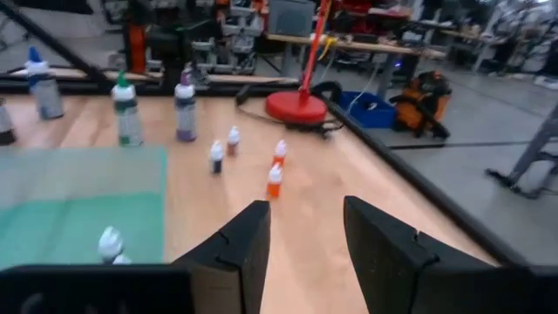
Can you tell me whether the point at (393, 225) or the point at (411, 204) is closer to the camera? Return JSON.
Answer: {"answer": "point at (393, 225)"}
Determine the distance from the point at (411, 204) to the point at (416, 43). Give it in meters. Return JSON.
Answer: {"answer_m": 3.30}
Depth ordering question: the point at (343, 298) in front of the point at (404, 126) relative to the camera? Return JSON.
Answer: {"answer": true}
Judging from the image, how far is the point at (486, 189) from the point at (404, 126)? Give it in meters. Return JSON.
Answer: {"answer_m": 0.95}
In the actual world, the point at (432, 50) is how far from the point at (343, 298)? Give it in meters. Return JSON.
Answer: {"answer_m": 3.28}
Range to the point at (432, 50)? Give it in meters. Return JSON.
Answer: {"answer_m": 2.90}
Depth estimate for the point at (486, 189), please. Give it in meters. Return JSON.
Answer: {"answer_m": 1.99}
